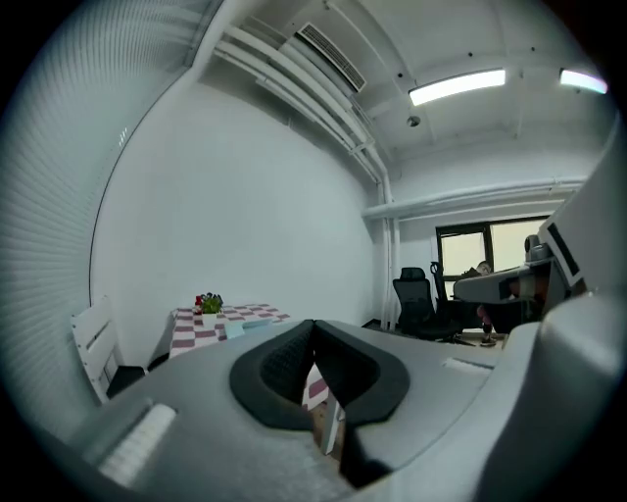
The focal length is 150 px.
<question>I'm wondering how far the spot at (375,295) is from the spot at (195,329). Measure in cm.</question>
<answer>272 cm.</answer>
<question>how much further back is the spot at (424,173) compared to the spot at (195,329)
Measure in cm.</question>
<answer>156 cm.</answer>
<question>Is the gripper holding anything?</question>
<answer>No, nothing appears to be held between its black jaws.</answer>
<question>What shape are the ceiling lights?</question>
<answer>They are long, narrow rectangular strips.</answer>
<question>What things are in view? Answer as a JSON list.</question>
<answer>["gripper", "checked tablecloth", "potted plant with red flowers", "white chair", "black office chair", "person", "window", "ceiling lights", "pipes", "air vent", "white wall"]</answer>
